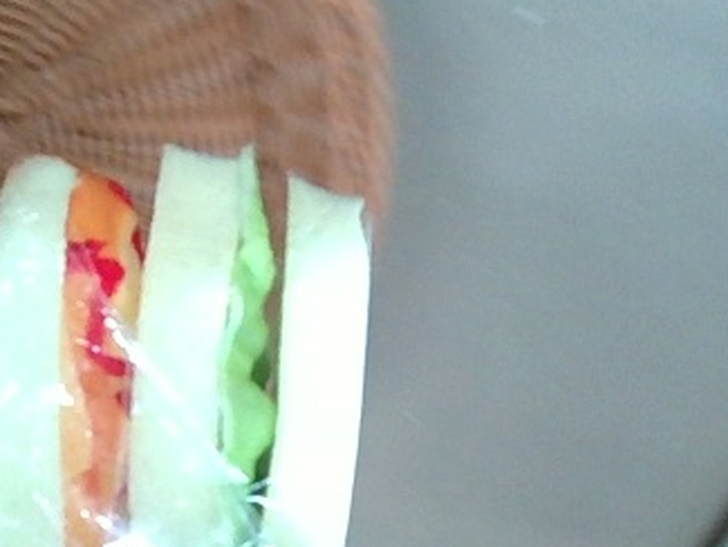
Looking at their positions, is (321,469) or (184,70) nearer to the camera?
(321,469)

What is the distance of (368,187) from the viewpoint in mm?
285

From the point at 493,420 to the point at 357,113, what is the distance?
17.4 centimetres

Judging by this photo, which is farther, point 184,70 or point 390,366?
point 390,366

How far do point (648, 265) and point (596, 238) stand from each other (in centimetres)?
2.5

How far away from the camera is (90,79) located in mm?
304

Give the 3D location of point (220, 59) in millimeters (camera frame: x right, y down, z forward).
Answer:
(-50, -73, 306)

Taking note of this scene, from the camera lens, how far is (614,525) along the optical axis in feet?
1.382

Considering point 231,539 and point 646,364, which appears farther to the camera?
point 646,364

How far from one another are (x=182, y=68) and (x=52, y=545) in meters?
0.233

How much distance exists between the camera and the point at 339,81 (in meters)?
0.270

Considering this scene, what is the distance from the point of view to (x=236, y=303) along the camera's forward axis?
118mm

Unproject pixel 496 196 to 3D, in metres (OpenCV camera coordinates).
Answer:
(0.050, -0.029, 0.349)

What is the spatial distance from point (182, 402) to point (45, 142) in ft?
0.762

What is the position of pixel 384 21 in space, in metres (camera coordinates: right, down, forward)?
(0.006, -0.087, 0.319)

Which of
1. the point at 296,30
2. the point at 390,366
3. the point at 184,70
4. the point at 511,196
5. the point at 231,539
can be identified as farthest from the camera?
the point at 390,366

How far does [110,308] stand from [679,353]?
1.049ft

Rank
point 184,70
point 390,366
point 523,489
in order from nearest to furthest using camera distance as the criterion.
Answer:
1. point 184,70
2. point 390,366
3. point 523,489

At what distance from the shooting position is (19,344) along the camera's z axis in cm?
10.7

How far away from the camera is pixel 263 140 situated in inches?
12.47

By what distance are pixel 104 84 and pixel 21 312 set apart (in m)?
0.214

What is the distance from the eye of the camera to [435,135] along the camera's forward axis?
0.337 m

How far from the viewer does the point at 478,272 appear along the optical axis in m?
0.362
